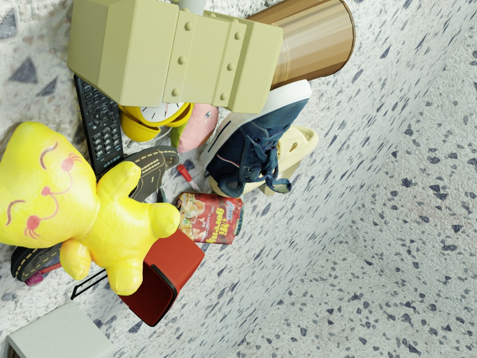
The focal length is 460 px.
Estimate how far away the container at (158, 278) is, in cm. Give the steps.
Edge pixels: (186, 235), (135, 314)
Actual size across the view ~ 16.1 cm
Size in the image = sqrt((186 - 135)**2 + (314 - 235)**2) = 94 px
Distance = focal length * actual size / size in the image = 460 * 16.1 / 94 = 78.8 cm
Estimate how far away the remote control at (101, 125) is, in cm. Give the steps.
Edge pixels: (78, 76), (98, 177)
Actual size across the view ~ 11.8 cm
Size in the image = sqrt((98 - 78)**2 + (177 - 76)**2) = 103 px
Distance = focal length * actual size / size in the image = 460 * 11.8 / 103 = 52.7 cm
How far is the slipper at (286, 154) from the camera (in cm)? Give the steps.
Edge pixels: (218, 194), (317, 133)
Actual size across the view ~ 22.5 cm
Size in the image = sqrt((317 - 218)**2 + (194 - 133)**2) = 116 px
Distance = focal length * actual size / size in the image = 460 * 22.5 / 116 = 89.2 cm
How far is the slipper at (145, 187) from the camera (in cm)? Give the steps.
Edge pixels: (10, 270), (174, 149)
Actual size across the view ~ 26.5 cm
Size in the image = sqrt((174 - 10)**2 + (270 - 149)**2) = 204 px
Distance = focal length * actual size / size in the image = 460 * 26.5 / 204 = 59.8 cm
